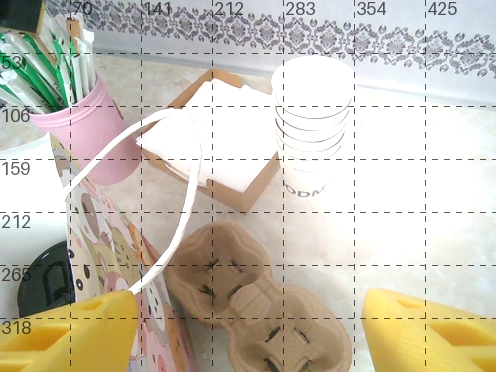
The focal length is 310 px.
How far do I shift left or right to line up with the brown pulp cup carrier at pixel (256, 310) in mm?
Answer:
right: 8 mm
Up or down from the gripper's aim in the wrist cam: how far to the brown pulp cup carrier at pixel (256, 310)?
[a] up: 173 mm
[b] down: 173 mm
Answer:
[b] down: 173 mm
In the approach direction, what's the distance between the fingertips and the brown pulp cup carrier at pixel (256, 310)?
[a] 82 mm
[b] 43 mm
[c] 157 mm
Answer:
[c] 157 mm
